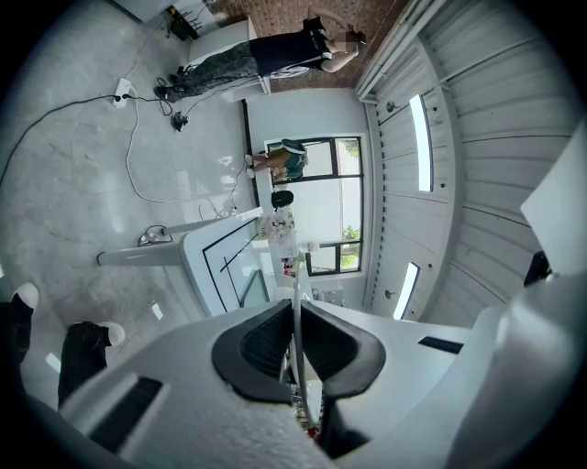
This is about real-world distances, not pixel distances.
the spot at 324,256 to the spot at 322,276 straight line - 0.58 m.
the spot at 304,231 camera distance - 3.51 m.
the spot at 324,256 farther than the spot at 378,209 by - 0.87 m.
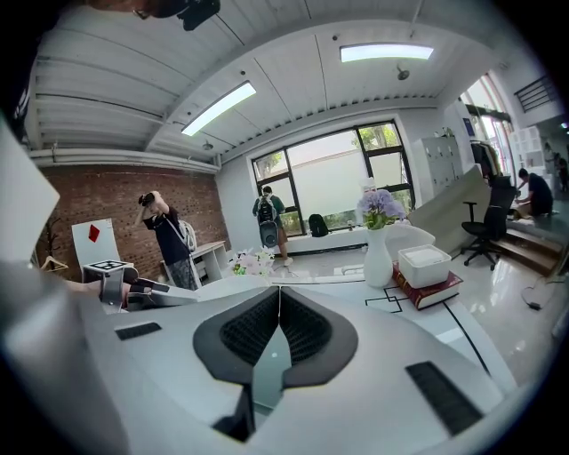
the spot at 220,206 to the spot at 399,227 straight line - 3.88 m.
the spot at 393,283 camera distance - 0.36 m.
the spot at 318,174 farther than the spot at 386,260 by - 2.51 m.
